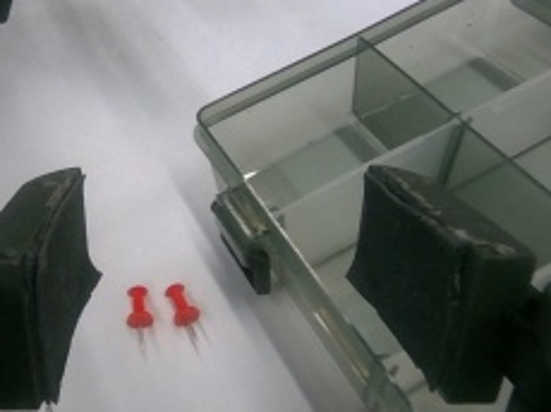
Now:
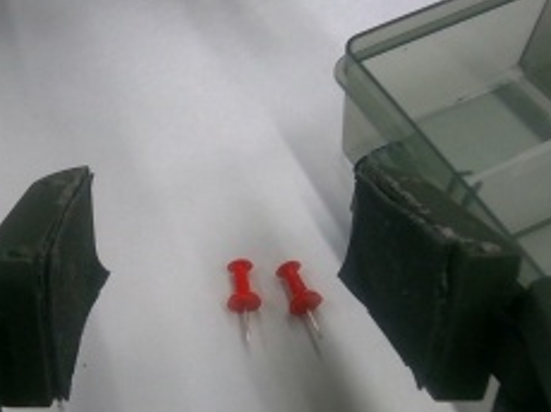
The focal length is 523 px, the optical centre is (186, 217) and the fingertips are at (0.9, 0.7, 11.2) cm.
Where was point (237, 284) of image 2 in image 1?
[135, 305]
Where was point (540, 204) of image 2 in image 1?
[336, 230]
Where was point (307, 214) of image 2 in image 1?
[192, 245]
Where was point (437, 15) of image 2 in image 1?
[271, 83]
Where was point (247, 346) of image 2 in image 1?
[145, 356]
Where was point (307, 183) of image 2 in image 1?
[192, 219]
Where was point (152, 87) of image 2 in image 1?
[68, 148]
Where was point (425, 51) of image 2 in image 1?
[276, 107]
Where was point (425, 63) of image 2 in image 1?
[281, 115]
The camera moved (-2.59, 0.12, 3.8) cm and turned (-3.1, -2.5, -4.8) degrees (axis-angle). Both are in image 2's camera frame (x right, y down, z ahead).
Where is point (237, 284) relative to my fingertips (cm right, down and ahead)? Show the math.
In image 1: (135, 305)
Lens distortion: small
Without the rotation = (135, 305) rotated by (3.1, 2.5, 4.8) degrees = (152, 272)
Parallax in x = 152 - 237 = -85 px
Pixels from centre = 152 - 186 = -34 px
Depth = (focal length * move right - pixels from centre * move ahead) / parallax = (523 * (-2.59) - (-34) * 3.8) / (-85) = (-1354.57 - (-129.2)) / (-85) = -1225.37 / (-85) = 14.4 cm
Right of the camera = (x - centre x) * depth / focal length = (237 - 186) * 14.4 / 523 = 1.4 cm
Down from the camera = (y - centre y) * depth / focal length = (284 - 217) * 14.4 / 523 = 1.8 cm
Offset = (right, down, depth) - fingertips = (1.4, 1.8, 14.4) - (0.9, 0.7, 11.2) = (0.5, 1.1, 3.2) cm
Between the fingers? no
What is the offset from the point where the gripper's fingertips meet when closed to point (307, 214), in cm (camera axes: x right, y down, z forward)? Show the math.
In image 1: (192, 245)
Lens distortion: small
Without the rotation = (192, 245) rotated by (3.1, 2.5, 4.8) degrees = (214, 218)
Parallax in x = 214 - 307 = -93 px
Pixels from centre = 214 - 186 = 28 px
Depth = (focal length * move right - pixels from centre * move ahead) / parallax = (523 * (-2.59) - 28 * 3.8) / (-93) = (-1354.57 - 106.4) / (-93) = -1460.97 / (-93) = 15.7 cm
Right of the camera = (x - centre x) * depth / focal length = (307 - 186) * 15.7 / 523 = 3.6 cm
Down from the camera = (y - centre y) * depth / focal length = (214 - 217) * 15.7 / 523 = -0.1 cm
Offset = (right, down, depth) - fingertips = (3.6, -0.1, 15.7) - (0.9, 0.7, 11.2) = (2.7, -0.8, 4.5) cm
Between the fingers? no
